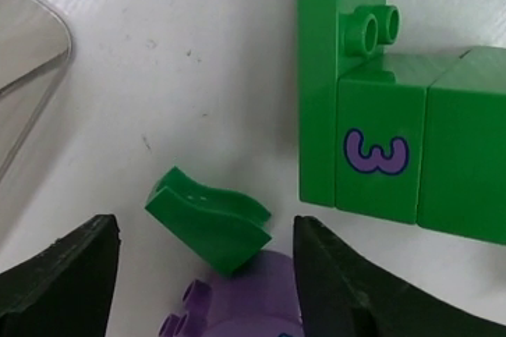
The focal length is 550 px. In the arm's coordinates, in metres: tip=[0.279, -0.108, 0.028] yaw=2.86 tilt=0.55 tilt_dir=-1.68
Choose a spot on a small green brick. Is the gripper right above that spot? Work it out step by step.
Small green brick: at (495, 114)
Going straight down, the gripper lands at: (202, 224)
Error right in the picture ≈ 0.061 m
Error up in the picture ≈ 0.042 m
Picture right, in the arm's axes = (cos(yaw), sin(yaw)) = (cos(2.86), sin(2.86)) = (-0.961, 0.278)
Picture up, in the arm's axes = (-sin(yaw), cos(yaw)) = (-0.278, -0.961)
Move = error right × picture right + error up × picture up = 0.061 × (-0.961, 0.278) + 0.042 × (-0.278, -0.961) = (-0.070, -0.023) m
New position = tip + move = (0.279, -0.108) + (-0.070, -0.023) = (0.209, -0.131) m
Distance to move = √((-0.070)² + (-0.023)²) = 0.074 m
Lined up (within 0.02 m)? 0.074 ≥ 0.02, so no
